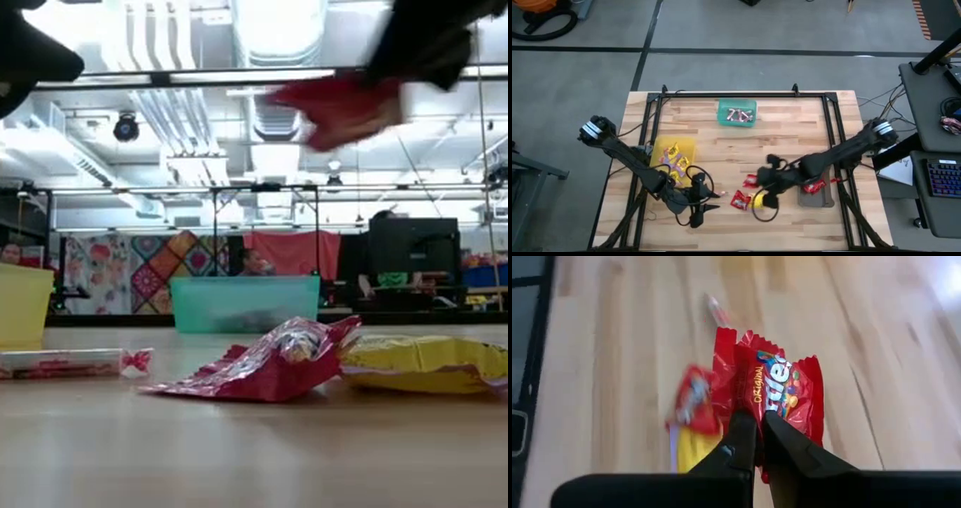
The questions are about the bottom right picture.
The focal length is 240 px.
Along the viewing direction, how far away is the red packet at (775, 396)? About 0.109 metres.
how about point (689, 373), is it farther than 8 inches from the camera Yes.
